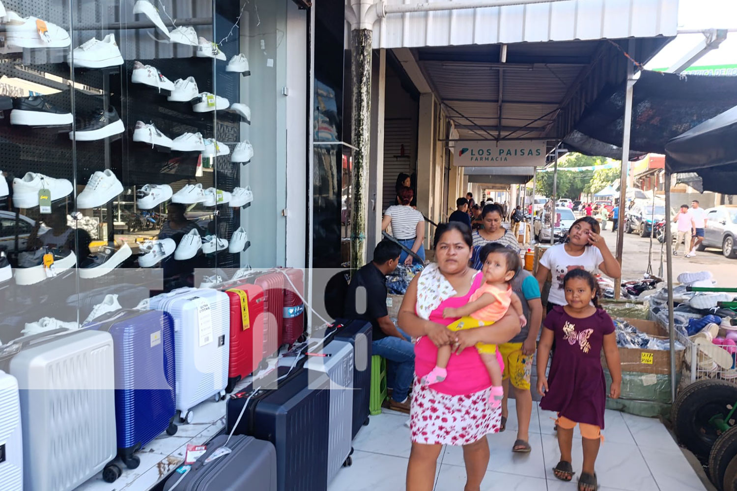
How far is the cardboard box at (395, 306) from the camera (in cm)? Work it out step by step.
Edge pixels: (395, 294), (395, 319)
Physical span parallel to the image plane ≈ 25.8 cm
Span in pixels = 319 − 294 = 25 px
Focal length ≈ 480 px
Distance = focal length × physical span / span in pixels = 480 × 25.8 / 25 = 495.4 cm
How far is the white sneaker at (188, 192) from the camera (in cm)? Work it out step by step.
Edge pixels: (171, 198), (205, 194)
Physical span parallel to the image plane ≈ 26.6 cm
Span in pixels = √((205 − 171)² + (198 − 194)²) = 34 px
Distance = focal length × physical span / span in pixels = 480 × 26.6 / 34 = 375.5 cm
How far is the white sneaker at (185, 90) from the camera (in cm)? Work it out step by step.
Edge pixels: (168, 96), (198, 96)
Physical span parallel to the image plane ≈ 22.6 cm
Span in pixels = 198 − 168 = 30 px
Distance = focal length × physical span / span in pixels = 480 × 22.6 / 30 = 361.6 cm
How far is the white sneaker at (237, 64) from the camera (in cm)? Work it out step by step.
Edge pixels: (225, 69), (250, 69)
Physical span parallel to the image plane ≈ 21.5 cm
Span in pixels = 250 − 225 = 25 px
Distance = focal length × physical span / span in pixels = 480 × 21.5 / 25 = 412.8 cm
